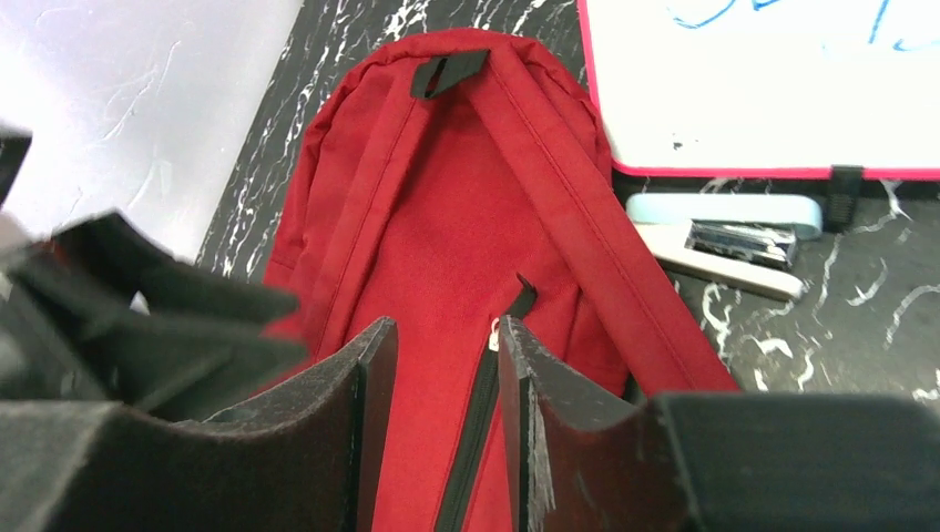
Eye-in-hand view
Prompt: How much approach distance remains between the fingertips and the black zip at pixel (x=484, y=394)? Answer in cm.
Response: 4 centimeters

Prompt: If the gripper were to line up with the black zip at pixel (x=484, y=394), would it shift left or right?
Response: right

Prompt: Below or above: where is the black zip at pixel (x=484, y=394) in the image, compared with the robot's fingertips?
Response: below

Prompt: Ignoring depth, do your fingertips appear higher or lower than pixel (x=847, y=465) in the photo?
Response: higher

